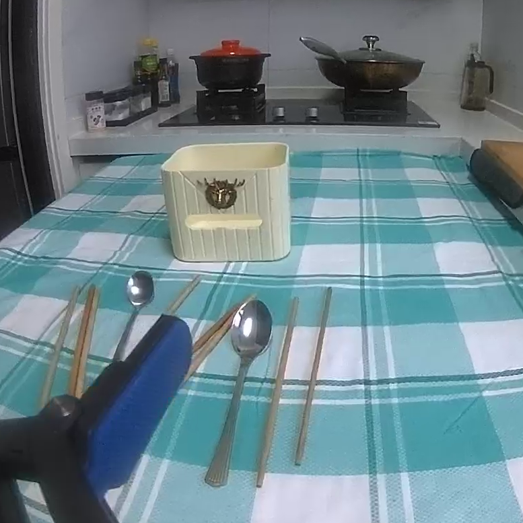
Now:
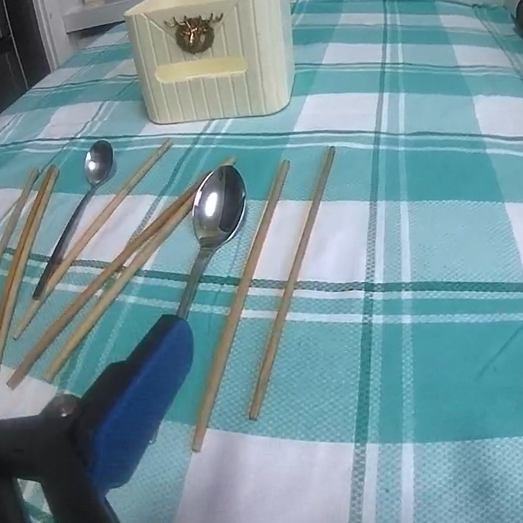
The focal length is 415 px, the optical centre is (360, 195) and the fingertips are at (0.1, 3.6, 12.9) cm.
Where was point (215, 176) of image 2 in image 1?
[248, 306]
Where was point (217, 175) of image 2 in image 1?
[250, 306]
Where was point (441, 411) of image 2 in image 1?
[424, 452]
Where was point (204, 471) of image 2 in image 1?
[267, 498]
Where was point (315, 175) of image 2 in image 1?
[319, 308]
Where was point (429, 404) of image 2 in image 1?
[415, 449]
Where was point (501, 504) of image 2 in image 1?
[471, 504]
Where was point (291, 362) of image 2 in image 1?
[319, 430]
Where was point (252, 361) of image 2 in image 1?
[291, 430]
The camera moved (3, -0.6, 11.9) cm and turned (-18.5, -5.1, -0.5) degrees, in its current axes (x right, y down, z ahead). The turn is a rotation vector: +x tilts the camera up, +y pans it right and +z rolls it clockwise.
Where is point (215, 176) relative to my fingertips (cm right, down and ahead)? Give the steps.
Same point in image 1: (248, 306)
Lens distortion: small
Without the rotation = (248, 306) rotated by (18.5, 5.1, 0.5) degrees = (290, 168)
Parallax in x = 290 - 215 = 75 px
Pixels from centre = 290 - 360 = -70 px
Depth = (focal length · move right - pixels from centre · move ahead) / parallax = (415 · 3 - (-70) · 11.9) / 75 = (1245 - (-833)) / 75 = 2078 / 75 = 27.7 cm
Right of the camera ≈ -10.1 cm
Down from the camera ≈ -1.3 cm
From the fingertips = (right, down, depth) - fingertips = (-10.1, -1.3, 27.7) - (0.1, 3.6, 12.9) = (-10.2, -4.9, 14.8) cm
Would closing now pinch that exact spot? no
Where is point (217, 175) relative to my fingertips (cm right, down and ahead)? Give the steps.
Same point in image 1: (250, 306)
Lens distortion: small
Without the rotation = (250, 306) rotated by (18.5, 5.1, 0.5) degrees = (291, 168)
Parallax in x = 291 - 217 = 74 px
Pixels from centre = 291 - 360 = -69 px
Depth = (focal length · move right - pixels from centre · move ahead) / parallax = (415 · 3 - (-69) · 11.9) / 74 = (1245 - (-821.1)) / 74 = 2066.1 / 74 = 27.9 cm
Right of the camera ≈ -10.0 cm
Down from the camera ≈ -1.4 cm
From the fingertips = (right, down, depth) - fingertips = (-10.0, -1.4, 27.9) - (0.1, 3.6, 12.9) = (-10.1, -5.0, 15.0) cm
Would closing now pinch that exact spot? no
